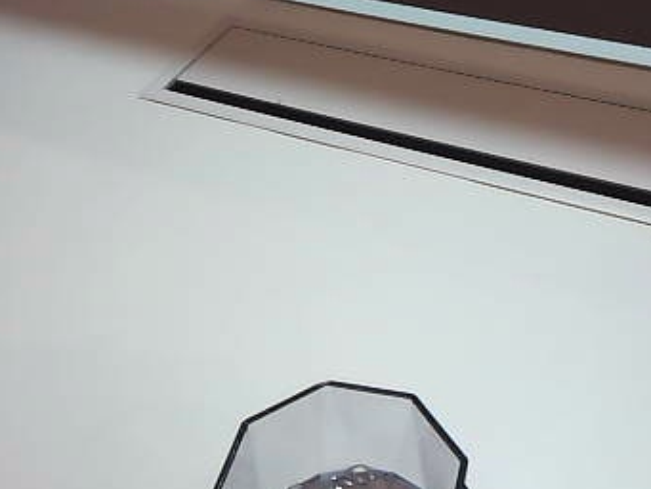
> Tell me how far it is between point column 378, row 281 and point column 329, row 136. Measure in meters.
approximately 0.140 m
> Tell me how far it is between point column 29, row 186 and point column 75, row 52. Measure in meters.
approximately 0.160 m
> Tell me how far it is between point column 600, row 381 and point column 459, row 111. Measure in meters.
approximately 0.237 m
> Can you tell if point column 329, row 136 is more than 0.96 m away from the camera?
no
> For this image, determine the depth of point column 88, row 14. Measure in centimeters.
approximately 72.6 cm
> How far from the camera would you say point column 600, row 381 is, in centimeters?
approximately 41.2 cm
